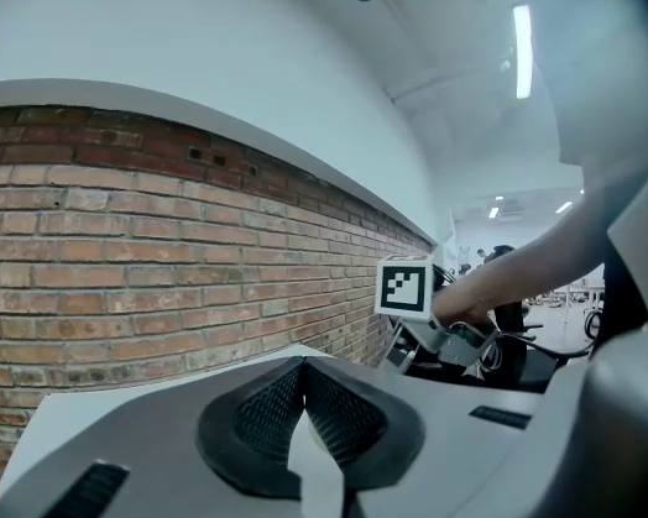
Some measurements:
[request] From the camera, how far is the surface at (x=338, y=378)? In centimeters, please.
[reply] Roughly 8.1 centimeters.
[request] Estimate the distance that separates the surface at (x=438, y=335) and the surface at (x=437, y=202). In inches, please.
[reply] About 125.7 inches.
